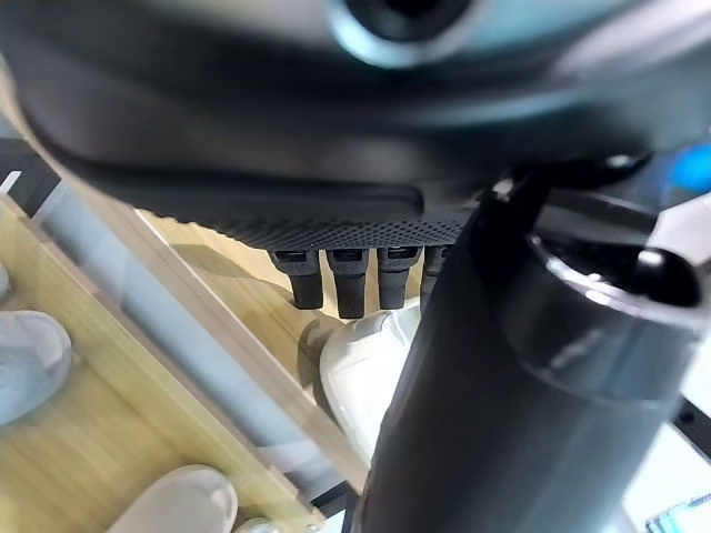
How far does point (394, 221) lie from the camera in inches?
2.89

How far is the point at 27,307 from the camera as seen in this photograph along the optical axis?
380mm

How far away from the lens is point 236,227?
71 millimetres

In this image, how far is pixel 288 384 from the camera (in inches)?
5.61

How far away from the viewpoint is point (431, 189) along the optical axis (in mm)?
61

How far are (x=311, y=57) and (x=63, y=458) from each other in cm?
48.3

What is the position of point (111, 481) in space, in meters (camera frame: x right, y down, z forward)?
(-0.278, 0.216, 0.367)

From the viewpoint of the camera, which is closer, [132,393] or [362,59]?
[362,59]

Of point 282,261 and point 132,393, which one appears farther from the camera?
point 132,393

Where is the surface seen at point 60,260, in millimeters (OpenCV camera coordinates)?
(-345, -24, 380)

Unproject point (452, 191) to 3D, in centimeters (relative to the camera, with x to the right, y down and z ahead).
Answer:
(1.5, -1.6, 6.1)

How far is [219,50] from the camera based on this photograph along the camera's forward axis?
42 millimetres

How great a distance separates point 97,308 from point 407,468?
0.445m

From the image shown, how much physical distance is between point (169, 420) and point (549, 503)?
1.538 feet

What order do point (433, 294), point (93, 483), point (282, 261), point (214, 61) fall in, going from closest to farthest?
point (214, 61), point (433, 294), point (282, 261), point (93, 483)

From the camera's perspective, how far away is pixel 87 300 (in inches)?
14.96

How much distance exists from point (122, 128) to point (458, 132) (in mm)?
49

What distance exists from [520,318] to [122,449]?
0.492m

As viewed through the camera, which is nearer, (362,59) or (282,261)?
(362,59)

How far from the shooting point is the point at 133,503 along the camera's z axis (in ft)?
1.166

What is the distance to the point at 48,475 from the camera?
333 millimetres

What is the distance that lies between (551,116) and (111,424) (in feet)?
1.669

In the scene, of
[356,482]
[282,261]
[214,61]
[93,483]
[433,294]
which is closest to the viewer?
[214,61]
